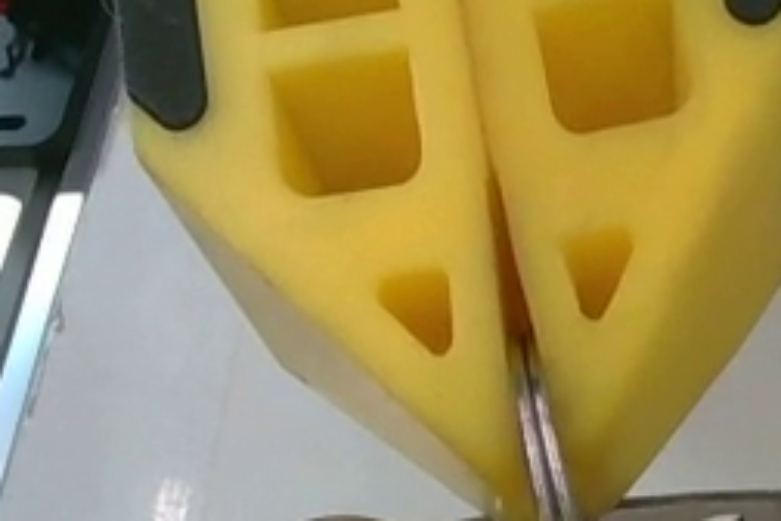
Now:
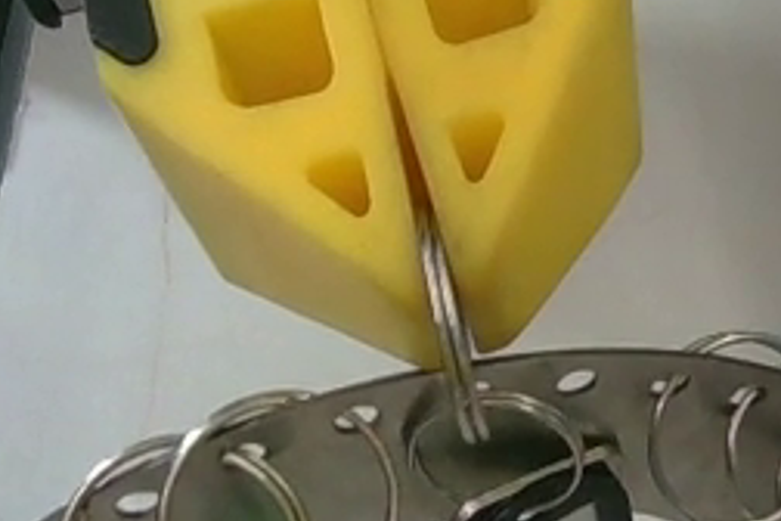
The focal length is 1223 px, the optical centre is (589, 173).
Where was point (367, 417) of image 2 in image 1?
moved
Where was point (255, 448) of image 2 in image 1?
moved
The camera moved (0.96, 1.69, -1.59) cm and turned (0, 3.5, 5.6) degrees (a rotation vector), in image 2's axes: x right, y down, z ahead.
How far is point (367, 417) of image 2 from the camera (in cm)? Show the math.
In image 1: it moved, so can't triangulate
Estimated depth ≈ 11.9 cm
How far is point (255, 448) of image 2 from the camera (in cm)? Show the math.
In image 1: it moved, so can't triangulate
Estimated depth ≈ 12.0 cm
